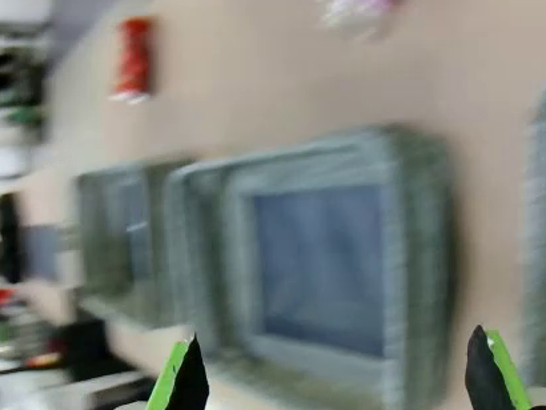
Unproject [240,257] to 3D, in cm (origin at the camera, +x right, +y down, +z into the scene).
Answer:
(-3.7, 5.9, 54.5)

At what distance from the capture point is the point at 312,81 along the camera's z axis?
45.8cm

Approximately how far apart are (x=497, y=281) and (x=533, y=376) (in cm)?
9.6

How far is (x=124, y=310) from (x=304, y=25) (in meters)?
0.476

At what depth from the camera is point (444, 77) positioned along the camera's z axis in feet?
1.143

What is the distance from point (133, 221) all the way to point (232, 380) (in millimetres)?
403

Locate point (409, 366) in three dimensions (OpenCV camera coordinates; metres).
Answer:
(0.093, 0.111, 0.314)

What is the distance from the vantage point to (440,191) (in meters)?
0.333

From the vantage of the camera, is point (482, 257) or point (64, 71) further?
point (64, 71)

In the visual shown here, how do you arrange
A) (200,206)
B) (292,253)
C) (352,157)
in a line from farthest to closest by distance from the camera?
(200,206), (292,253), (352,157)

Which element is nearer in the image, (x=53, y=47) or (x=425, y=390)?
(x=425, y=390)

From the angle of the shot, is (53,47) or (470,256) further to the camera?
(53,47)

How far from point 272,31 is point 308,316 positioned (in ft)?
0.976

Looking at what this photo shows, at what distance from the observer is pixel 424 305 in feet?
1.072

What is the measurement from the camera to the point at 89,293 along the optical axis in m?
0.798

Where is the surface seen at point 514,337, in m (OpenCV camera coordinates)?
(0.173, 0.095, 0.314)

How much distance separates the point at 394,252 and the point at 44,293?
1.888 metres

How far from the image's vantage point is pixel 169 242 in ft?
1.975

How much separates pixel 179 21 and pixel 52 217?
1251mm

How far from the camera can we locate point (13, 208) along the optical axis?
2098 millimetres

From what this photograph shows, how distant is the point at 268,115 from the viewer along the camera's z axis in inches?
20.21

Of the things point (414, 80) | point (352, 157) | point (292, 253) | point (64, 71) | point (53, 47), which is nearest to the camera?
point (414, 80)

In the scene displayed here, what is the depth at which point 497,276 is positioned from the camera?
0.325 meters
